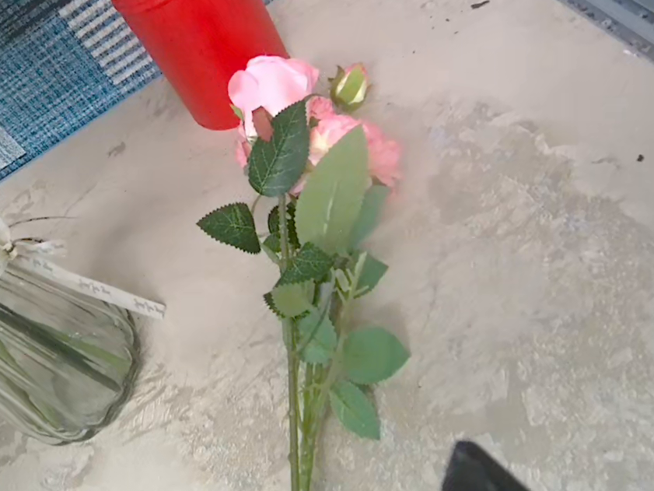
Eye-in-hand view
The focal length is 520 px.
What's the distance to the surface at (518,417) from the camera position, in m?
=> 0.296
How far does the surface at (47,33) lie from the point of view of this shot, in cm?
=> 49.2
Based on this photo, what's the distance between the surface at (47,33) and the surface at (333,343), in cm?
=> 43.8
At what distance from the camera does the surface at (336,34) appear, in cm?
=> 47.8
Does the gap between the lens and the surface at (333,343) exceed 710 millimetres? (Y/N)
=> N
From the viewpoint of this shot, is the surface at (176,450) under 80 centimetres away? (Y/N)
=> Y
